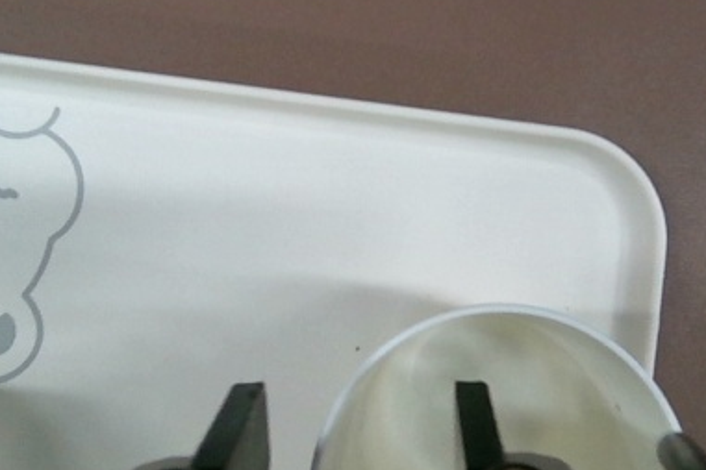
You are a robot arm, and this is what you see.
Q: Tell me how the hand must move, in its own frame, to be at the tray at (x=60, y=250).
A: It's 10.0 cm left, 2.1 cm up and 7.0 cm forward.
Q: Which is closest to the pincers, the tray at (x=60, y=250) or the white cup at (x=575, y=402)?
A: The white cup is the closer one.
